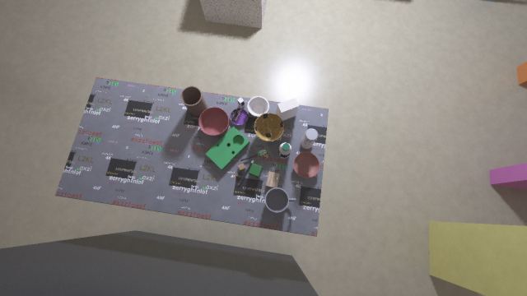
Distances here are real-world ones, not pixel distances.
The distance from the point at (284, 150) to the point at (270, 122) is 17.8cm.
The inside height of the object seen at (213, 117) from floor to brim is 5.2cm.
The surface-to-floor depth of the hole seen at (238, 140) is 2.0cm.
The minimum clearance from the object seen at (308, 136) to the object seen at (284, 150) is 5.8cm.
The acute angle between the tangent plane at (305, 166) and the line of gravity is 90°.
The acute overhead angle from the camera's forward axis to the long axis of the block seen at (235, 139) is 44°.
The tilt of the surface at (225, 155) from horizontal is 0°.
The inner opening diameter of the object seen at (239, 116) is 8.0cm.
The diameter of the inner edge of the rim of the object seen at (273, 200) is 8.7cm.
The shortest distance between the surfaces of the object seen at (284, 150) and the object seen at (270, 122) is 3.0cm.
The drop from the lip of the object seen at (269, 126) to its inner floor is 6.4cm.
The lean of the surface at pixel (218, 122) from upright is 90°.
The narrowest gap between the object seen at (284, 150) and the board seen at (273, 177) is 7.3cm.
